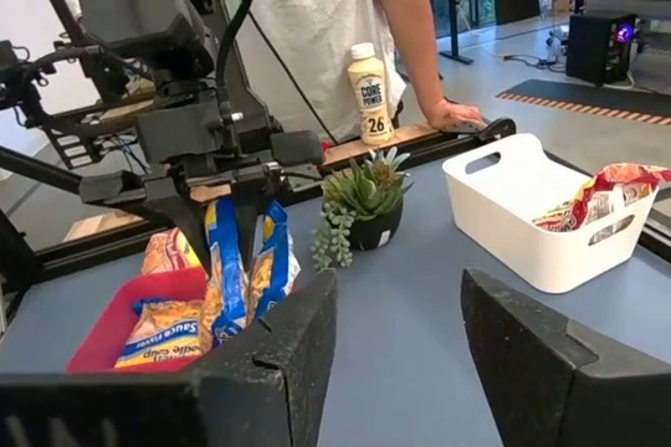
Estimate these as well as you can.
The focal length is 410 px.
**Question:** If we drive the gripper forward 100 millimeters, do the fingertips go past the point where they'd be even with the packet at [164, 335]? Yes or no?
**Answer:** No

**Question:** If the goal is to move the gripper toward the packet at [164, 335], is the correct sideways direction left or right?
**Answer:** Left

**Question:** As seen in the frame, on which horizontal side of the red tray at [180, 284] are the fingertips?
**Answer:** Right

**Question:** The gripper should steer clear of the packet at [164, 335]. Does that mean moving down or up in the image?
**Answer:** Up

